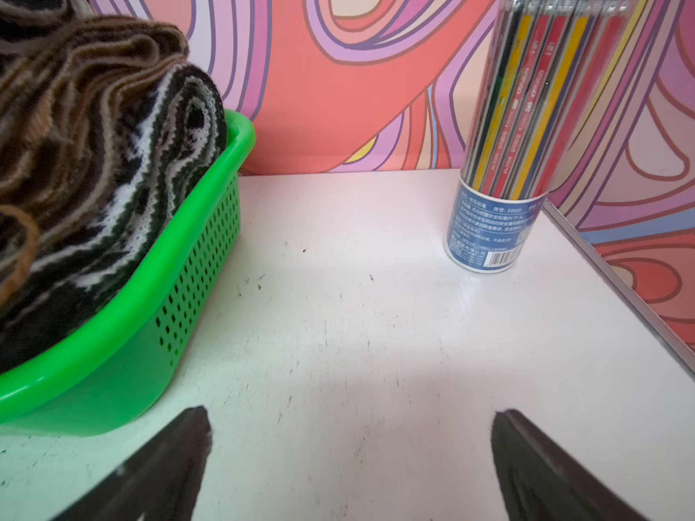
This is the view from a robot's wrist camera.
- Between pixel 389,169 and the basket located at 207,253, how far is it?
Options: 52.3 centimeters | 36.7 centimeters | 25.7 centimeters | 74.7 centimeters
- 25.7 centimeters
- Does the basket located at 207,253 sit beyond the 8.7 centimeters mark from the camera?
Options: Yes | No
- Yes
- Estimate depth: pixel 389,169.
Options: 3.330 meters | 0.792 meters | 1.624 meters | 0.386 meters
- 0.386 meters
